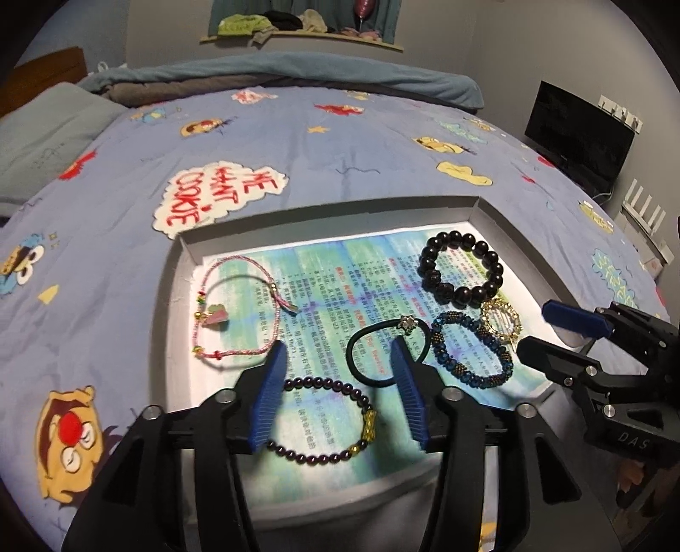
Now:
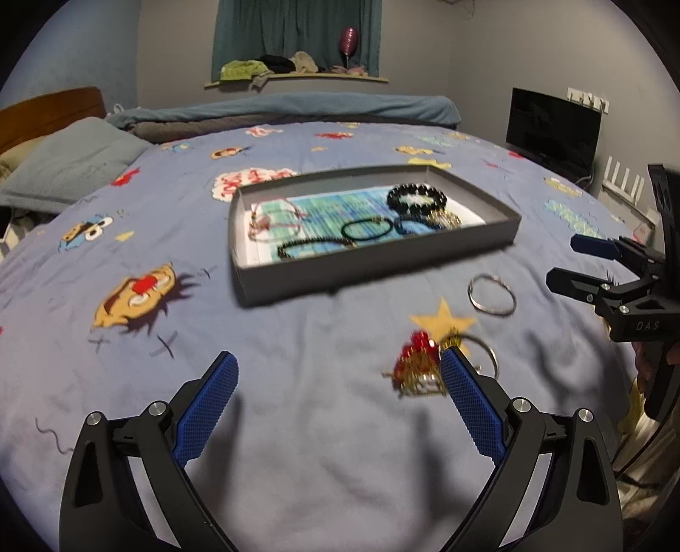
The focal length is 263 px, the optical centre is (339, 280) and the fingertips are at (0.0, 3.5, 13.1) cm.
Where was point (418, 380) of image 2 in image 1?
out of view
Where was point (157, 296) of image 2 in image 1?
[89, 464]
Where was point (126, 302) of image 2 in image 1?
[59, 456]
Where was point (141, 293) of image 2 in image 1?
[71, 445]
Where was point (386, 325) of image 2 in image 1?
out of view
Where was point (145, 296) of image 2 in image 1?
[76, 455]
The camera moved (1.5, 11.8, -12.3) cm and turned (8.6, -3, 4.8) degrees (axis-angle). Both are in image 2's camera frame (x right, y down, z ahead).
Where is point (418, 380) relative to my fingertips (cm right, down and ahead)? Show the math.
In image 1: out of view, so can't triangulate
Depth ≈ 14.0 cm
Right of the camera ≈ 4.6 cm
Down from the camera ≈ 5.8 cm
From the fingertips = (right, down, depth) − fingertips = (4.6, 5.8, 14.0) − (0.0, 3.5, 13.1) = (4.6, 2.3, 0.9) cm
Between the fingers? no
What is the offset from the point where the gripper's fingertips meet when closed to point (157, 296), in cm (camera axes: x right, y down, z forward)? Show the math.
In image 1: (89, 464)
Lens distortion: too large to triangulate
Depth ≈ 17.9 cm
Right of the camera ≈ -15.1 cm
Down from the camera ≈ 1.3 cm
From the fingertips = (right, down, depth) − fingertips = (-15.1, 1.3, 17.9) − (0.0, 3.5, 13.1) = (-15.1, -2.2, 4.8) cm
Between the fingers? no
